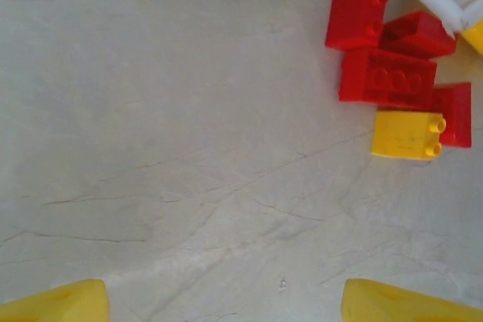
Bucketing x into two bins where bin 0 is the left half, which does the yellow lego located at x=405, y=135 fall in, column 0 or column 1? column 1
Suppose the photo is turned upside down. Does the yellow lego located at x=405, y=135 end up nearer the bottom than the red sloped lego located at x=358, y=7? no
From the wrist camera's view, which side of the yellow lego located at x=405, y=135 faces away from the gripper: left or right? right
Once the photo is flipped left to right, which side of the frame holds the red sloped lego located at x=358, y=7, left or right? left
